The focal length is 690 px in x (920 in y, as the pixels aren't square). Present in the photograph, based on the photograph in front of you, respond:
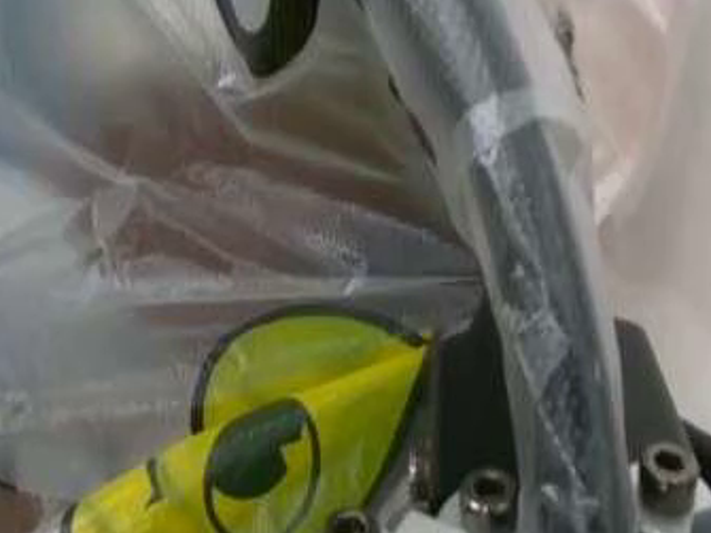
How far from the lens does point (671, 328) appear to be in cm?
44.2

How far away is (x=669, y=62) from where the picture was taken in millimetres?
289

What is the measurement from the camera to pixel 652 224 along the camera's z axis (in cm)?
41.8

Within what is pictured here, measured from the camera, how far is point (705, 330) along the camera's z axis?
42.7 cm
